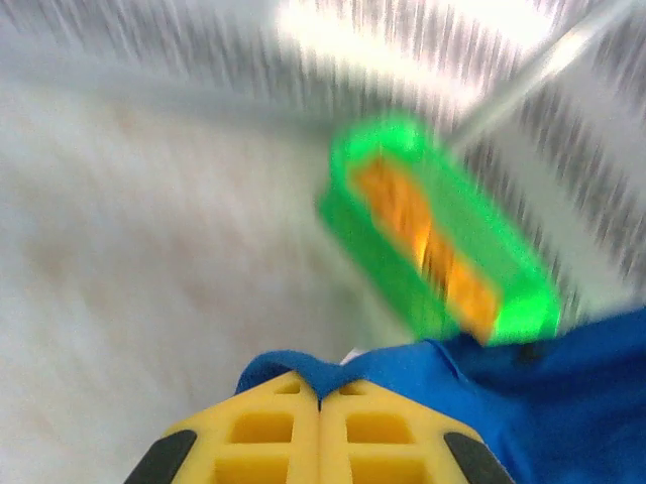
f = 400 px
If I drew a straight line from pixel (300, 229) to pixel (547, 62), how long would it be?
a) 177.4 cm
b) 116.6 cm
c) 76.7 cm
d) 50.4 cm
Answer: d
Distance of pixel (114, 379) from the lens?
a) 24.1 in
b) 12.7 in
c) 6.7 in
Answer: b
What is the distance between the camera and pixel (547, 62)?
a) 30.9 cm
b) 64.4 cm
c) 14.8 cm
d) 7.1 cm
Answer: b
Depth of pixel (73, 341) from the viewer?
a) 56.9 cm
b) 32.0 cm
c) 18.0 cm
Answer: b
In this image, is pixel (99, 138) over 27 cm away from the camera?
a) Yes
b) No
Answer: a
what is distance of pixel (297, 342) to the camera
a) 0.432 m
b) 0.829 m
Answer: a
